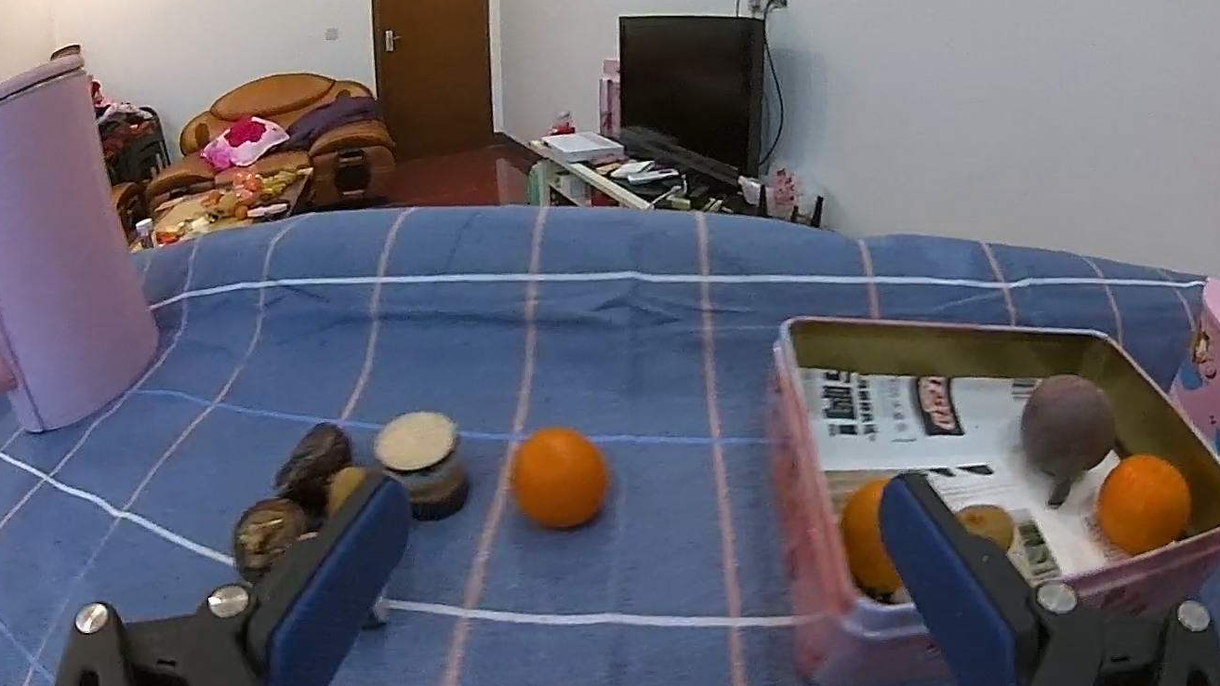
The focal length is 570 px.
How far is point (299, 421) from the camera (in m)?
0.24
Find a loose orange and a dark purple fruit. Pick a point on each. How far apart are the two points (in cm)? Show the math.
Loose orange: pixel (558, 478), depth ≈ 19.5 cm
Dark purple fruit: pixel (1067, 425), depth ≈ 19.3 cm
Gap across the image ≈ 21.5 cm
Depth gap = 19.5 - 19.3 = 0.2 cm
Total distance = √(gap across the image² + depth gap²) = √(21.5² + 0.2²) = 21.5 cm
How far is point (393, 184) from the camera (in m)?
3.39
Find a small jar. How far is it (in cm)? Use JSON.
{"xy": [421, 462], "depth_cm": 19.3}
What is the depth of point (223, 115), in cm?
275.8
